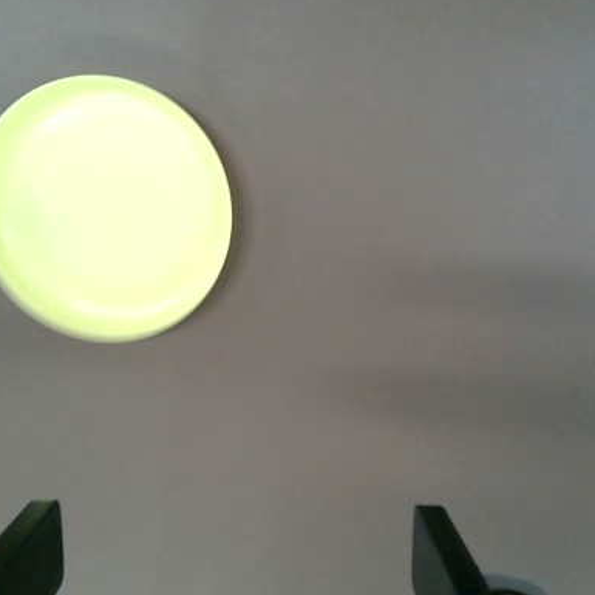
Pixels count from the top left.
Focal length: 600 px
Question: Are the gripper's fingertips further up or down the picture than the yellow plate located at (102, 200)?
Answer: down

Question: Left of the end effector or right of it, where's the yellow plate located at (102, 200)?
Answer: left

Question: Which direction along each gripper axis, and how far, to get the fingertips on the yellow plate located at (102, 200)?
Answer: 0.118 m left / 0.102 m up / 0.287 m forward

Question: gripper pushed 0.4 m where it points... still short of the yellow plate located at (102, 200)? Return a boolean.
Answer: false

